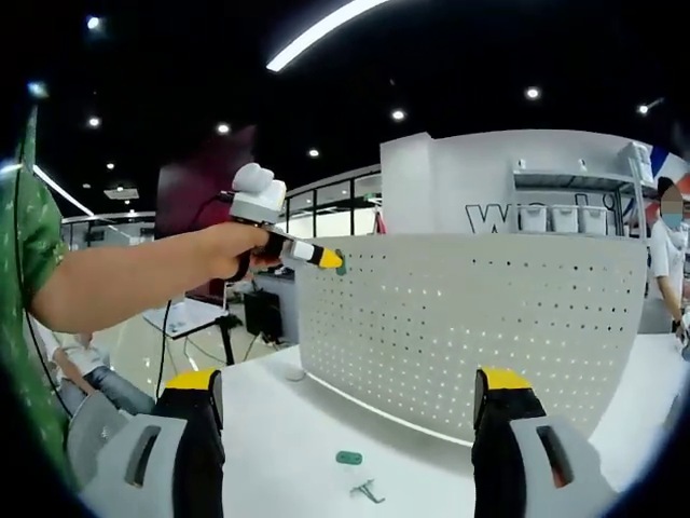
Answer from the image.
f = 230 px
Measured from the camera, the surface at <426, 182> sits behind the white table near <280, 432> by 211.1 cm.
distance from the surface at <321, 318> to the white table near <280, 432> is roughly 27.2 cm
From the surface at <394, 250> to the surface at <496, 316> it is 19.4 cm.
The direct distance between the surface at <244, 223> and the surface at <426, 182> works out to 260.7 cm.
